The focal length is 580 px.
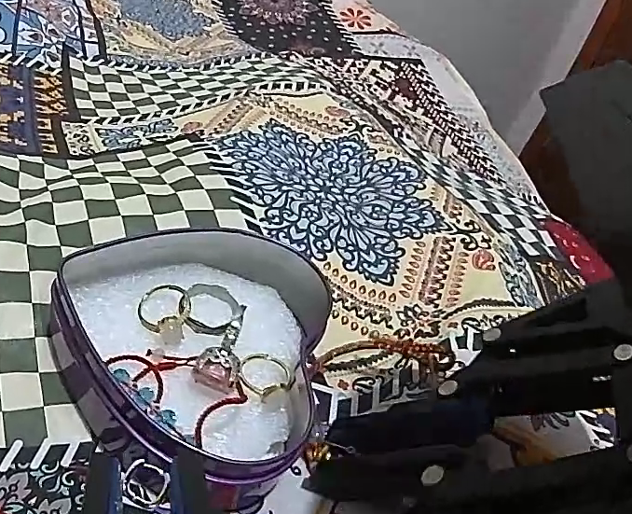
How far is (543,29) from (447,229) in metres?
2.030

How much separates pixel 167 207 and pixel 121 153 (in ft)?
0.277

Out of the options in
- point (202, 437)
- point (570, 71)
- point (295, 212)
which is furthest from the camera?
point (570, 71)

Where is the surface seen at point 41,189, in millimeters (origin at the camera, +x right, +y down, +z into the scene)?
(-135, -36, 263)

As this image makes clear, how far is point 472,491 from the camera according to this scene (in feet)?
0.489

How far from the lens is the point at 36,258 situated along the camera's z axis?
0.696ft

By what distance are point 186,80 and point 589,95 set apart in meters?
0.383

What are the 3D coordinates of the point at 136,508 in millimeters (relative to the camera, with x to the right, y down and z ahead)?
(-53, 79, 160)

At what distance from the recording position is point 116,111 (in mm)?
380

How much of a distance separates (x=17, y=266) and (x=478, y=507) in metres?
0.188

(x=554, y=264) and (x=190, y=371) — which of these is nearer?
(x=190, y=371)

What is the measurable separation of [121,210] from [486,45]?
6.386 feet

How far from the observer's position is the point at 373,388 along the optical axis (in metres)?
0.229

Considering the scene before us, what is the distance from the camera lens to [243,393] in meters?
0.180

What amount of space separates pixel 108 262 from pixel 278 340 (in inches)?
2.66

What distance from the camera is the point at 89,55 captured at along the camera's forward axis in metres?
0.436

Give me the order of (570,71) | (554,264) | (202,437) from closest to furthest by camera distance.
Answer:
(202,437)
(554,264)
(570,71)

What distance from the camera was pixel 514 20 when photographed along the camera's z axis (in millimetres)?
1865

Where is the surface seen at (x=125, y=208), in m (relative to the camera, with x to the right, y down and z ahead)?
(-0.086, -0.023, 0.252)

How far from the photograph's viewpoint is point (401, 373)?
0.233 m

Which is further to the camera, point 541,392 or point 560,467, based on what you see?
point 541,392

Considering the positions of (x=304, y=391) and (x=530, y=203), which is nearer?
(x=304, y=391)

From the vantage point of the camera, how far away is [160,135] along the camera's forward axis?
346 mm
